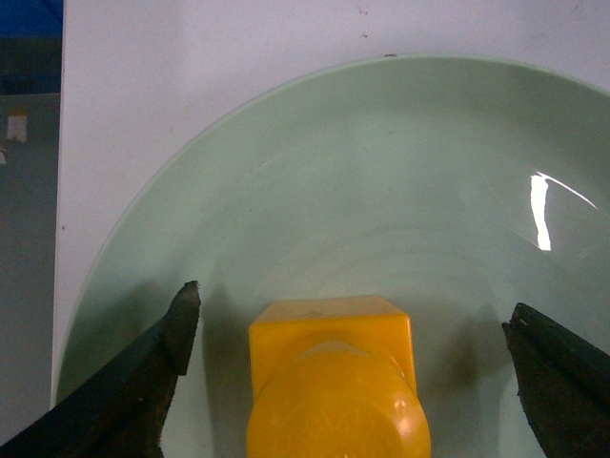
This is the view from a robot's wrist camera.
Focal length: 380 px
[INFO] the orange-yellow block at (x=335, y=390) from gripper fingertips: 34 mm.
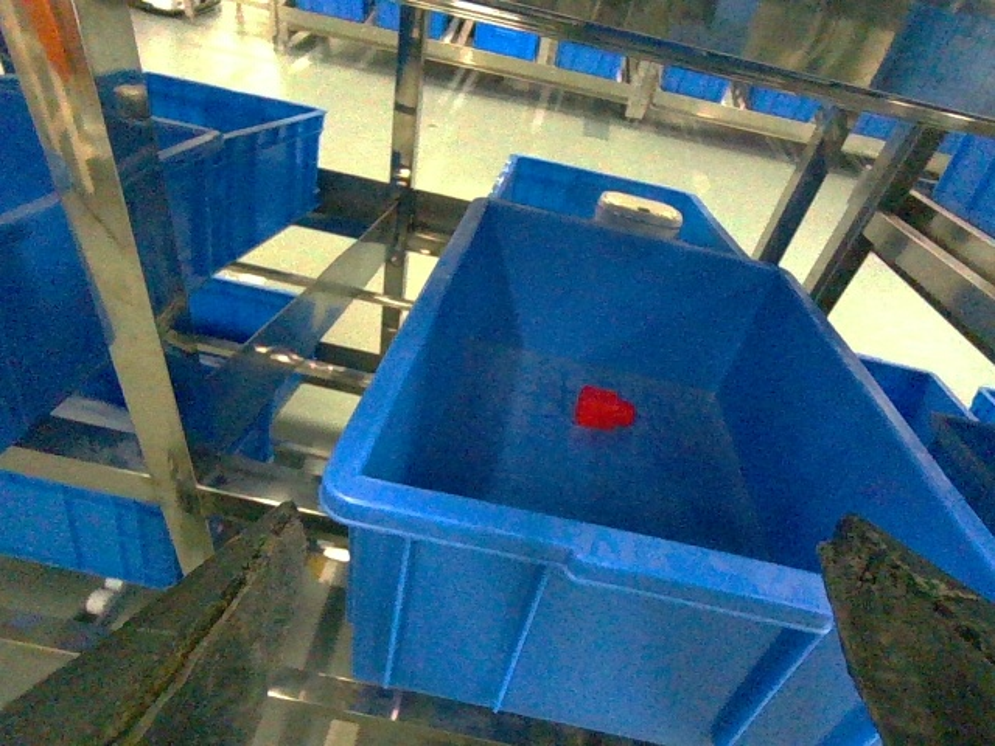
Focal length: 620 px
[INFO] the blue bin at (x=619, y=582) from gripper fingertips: 181 mm.
